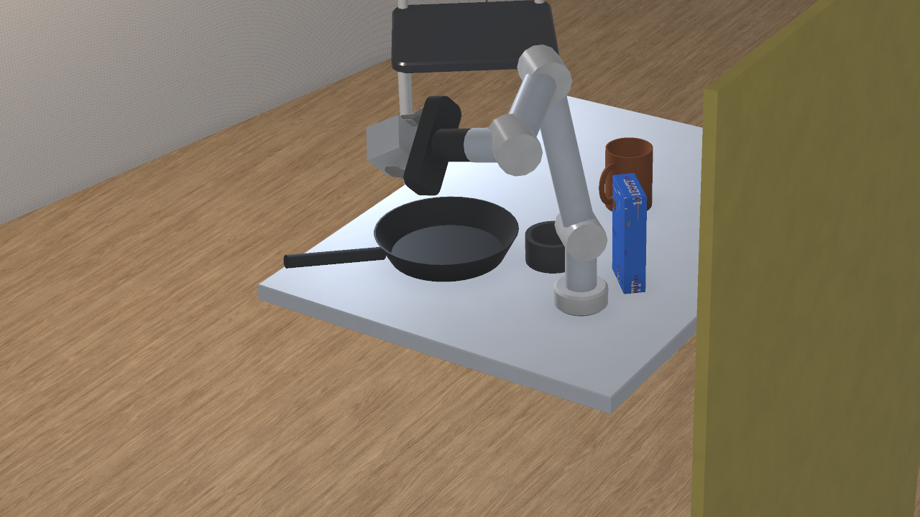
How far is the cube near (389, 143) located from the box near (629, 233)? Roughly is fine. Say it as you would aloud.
forty-four centimetres
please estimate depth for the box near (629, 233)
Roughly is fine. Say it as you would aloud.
three hundred six centimetres
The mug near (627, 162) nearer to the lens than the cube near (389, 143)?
nope
